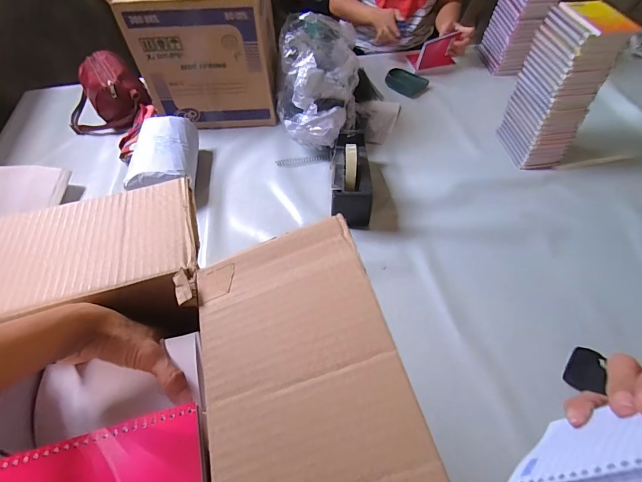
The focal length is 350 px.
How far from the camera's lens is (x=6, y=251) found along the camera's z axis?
346 mm

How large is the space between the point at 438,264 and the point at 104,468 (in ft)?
1.851

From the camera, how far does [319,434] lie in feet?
0.729

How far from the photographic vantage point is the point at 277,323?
0.269 metres

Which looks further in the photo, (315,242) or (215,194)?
(215,194)

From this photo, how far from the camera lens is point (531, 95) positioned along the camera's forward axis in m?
0.723

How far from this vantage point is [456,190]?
0.741 m

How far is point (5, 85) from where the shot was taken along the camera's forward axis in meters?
0.950

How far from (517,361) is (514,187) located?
368 millimetres

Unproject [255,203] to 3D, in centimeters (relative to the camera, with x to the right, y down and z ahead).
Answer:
(-13.9, -8.0, 74.2)

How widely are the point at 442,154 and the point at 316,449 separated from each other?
742 mm

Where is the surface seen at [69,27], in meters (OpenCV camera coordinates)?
(-1.030, -0.877, 1.432)

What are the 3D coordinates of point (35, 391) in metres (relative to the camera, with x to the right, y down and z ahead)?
(-0.241, 0.127, 0.295)

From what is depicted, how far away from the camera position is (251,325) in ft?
0.898

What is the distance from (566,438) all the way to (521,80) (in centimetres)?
76.3

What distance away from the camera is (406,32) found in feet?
3.669

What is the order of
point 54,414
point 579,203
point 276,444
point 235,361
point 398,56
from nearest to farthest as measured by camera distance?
point 276,444
point 235,361
point 54,414
point 579,203
point 398,56

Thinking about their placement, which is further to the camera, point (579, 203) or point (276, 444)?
point (579, 203)

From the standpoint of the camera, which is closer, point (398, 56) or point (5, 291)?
point (5, 291)

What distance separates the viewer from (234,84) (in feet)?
2.608

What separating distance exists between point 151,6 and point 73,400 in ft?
2.254

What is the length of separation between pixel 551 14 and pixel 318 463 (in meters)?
0.829

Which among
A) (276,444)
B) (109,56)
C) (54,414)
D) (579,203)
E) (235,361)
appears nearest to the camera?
(276,444)
